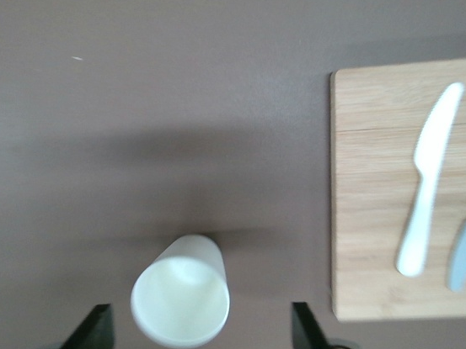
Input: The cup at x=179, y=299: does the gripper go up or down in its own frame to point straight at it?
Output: down
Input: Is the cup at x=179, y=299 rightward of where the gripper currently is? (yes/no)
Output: no
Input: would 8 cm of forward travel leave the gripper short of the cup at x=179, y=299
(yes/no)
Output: yes
